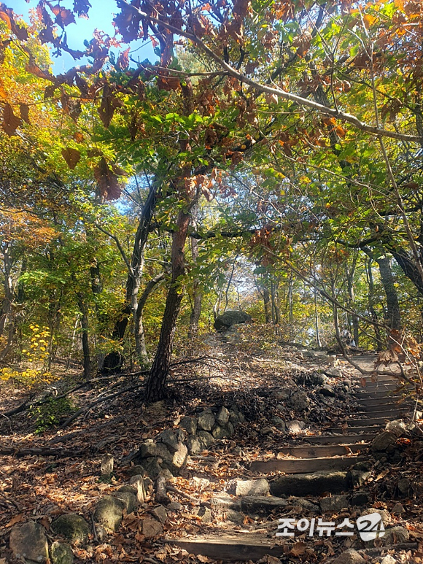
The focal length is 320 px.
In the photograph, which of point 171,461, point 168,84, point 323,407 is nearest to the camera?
point 168,84

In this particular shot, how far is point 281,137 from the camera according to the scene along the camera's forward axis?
3525 mm

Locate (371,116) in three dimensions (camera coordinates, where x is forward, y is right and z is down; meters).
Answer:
(5.84, 2.88, -2.98)

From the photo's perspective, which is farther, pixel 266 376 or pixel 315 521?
pixel 266 376

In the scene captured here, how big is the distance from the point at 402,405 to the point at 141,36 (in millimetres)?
6644

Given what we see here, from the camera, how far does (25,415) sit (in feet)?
24.2

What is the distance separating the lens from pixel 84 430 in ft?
18.7

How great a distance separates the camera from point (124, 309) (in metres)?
9.59

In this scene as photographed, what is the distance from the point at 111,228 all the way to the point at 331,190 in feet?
21.1

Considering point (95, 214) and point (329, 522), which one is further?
point (95, 214)

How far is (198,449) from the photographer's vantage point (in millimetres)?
5156

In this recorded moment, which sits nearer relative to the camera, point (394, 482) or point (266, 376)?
point (394, 482)

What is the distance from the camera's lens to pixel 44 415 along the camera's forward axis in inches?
251

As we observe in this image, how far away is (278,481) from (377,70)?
188 inches

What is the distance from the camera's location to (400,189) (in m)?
5.11

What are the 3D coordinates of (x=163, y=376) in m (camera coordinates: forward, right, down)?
(6.40, -0.94, 1.86)

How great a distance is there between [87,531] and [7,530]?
66 cm

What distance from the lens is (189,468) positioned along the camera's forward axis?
15.3ft

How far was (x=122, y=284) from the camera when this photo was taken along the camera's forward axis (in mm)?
14305

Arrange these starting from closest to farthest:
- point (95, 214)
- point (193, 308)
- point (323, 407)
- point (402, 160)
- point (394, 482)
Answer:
point (394, 482)
point (402, 160)
point (323, 407)
point (95, 214)
point (193, 308)

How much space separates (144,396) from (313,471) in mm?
3458

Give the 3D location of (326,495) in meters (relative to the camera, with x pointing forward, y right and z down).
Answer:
(3.63, 1.29, 2.39)

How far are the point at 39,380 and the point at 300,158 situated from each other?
22.8ft
